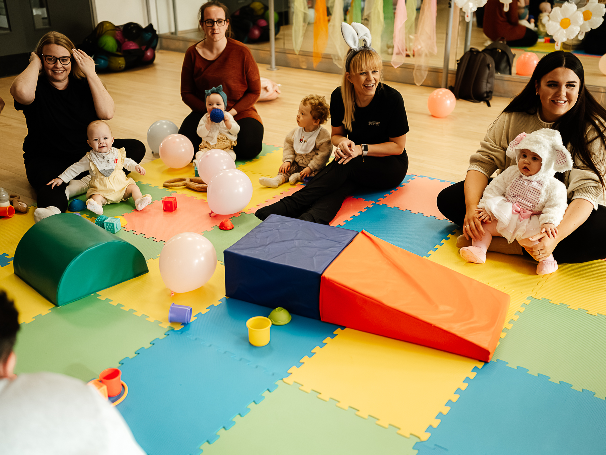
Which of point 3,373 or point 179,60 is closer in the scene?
point 3,373

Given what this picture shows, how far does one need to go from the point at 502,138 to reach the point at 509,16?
431cm

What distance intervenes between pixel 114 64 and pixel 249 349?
19.5 ft

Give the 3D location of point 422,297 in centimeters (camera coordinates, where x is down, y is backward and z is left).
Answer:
(28, -221, -49)

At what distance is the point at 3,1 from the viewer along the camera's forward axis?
6475 mm

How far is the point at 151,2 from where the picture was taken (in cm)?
805

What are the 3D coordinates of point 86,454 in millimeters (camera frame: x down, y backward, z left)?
(347, -824, 330)

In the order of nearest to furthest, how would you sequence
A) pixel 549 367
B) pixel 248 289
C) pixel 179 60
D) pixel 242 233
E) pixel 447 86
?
pixel 549 367 → pixel 248 289 → pixel 242 233 → pixel 447 86 → pixel 179 60

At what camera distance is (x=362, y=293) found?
218 cm

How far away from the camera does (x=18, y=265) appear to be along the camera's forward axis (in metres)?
2.61

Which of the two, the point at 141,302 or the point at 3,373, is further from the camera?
the point at 141,302

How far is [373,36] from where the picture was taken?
6036mm

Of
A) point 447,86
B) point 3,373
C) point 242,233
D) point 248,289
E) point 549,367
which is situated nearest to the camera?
point 3,373

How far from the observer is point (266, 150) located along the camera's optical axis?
14.5 ft

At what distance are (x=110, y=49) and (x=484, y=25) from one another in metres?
4.72

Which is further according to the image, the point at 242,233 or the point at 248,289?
the point at 242,233

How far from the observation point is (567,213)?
2.60 m

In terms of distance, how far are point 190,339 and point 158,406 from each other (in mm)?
379

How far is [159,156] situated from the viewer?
4338mm

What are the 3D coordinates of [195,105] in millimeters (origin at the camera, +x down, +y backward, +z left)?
(-948, -4190, 834)

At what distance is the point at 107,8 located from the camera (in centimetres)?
760

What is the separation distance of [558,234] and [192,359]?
1760 millimetres

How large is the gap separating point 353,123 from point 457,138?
162 centimetres
